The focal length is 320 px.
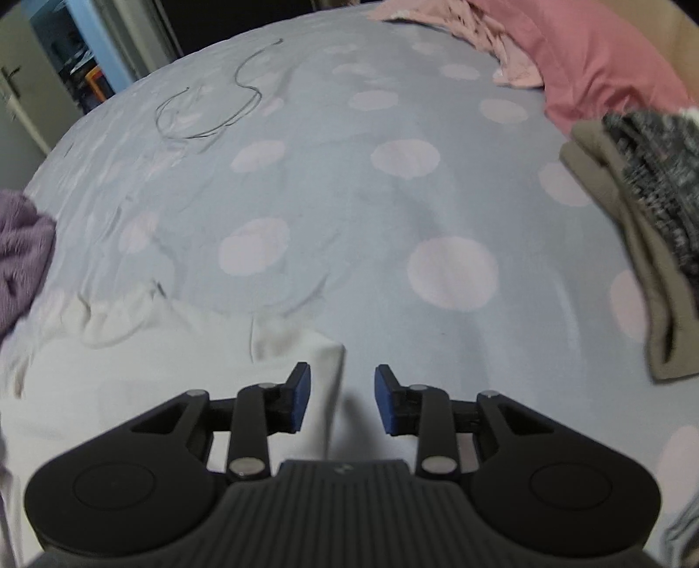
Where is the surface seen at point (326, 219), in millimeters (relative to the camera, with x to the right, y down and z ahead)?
(-16, -71, 300)

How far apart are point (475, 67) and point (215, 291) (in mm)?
554

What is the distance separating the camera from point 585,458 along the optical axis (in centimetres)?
5.0

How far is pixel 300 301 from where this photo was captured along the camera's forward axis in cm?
26.0

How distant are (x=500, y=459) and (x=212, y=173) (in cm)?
43.2

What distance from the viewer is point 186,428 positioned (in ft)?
0.227

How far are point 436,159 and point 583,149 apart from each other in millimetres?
179

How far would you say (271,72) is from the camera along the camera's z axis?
0.549 m

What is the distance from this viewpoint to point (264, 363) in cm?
23.7

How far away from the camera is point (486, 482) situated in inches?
1.99

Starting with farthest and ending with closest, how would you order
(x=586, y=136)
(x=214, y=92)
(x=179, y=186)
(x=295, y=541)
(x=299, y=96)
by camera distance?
(x=214, y=92), (x=299, y=96), (x=179, y=186), (x=586, y=136), (x=295, y=541)

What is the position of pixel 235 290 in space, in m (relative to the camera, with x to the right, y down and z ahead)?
(-0.095, -0.004, 0.277)

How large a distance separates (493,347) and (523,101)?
15.37 inches

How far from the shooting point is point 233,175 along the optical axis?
0.369m

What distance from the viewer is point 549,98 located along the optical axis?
0.341 m

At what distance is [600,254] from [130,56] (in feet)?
13.017

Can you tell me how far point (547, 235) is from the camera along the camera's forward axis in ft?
0.819

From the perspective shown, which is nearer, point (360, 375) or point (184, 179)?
point (360, 375)

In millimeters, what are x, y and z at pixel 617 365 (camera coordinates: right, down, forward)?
(210, 54, 183)

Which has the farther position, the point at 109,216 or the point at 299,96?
the point at 299,96

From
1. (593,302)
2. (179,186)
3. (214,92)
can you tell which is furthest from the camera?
(214,92)

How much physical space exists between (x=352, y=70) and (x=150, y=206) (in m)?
0.406
